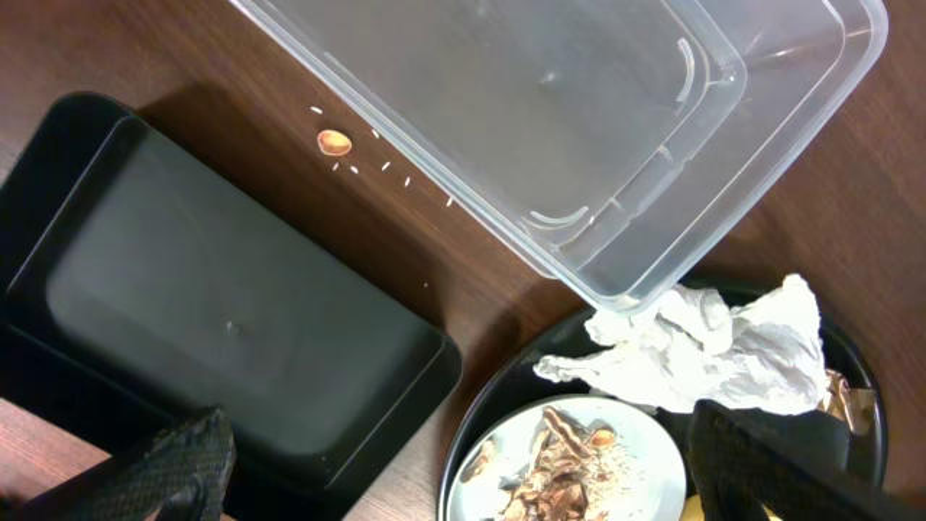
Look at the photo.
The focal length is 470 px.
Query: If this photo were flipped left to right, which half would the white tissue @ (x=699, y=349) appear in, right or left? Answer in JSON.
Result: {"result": "left"}
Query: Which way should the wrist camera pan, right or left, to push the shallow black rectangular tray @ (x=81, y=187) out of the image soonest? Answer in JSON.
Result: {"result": "right"}
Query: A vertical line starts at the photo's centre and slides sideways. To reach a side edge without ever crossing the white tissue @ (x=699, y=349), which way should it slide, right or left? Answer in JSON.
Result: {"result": "left"}
